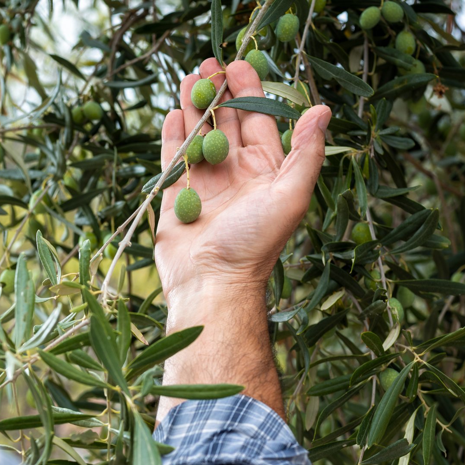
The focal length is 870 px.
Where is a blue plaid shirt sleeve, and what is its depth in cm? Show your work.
Pixel: (228, 433)
Endpoints: (157, 427), (306, 452)
Span in the image = sqrt((306 - 157)^2 + (452 - 427)^2) = 151 px
Real span: about 10.6 cm
Distance = focal length * real span / span in the image = 870 * 10.6 / 151 = 61.1 cm
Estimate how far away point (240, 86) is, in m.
0.710
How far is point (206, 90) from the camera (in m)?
0.717
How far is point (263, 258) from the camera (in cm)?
69.9
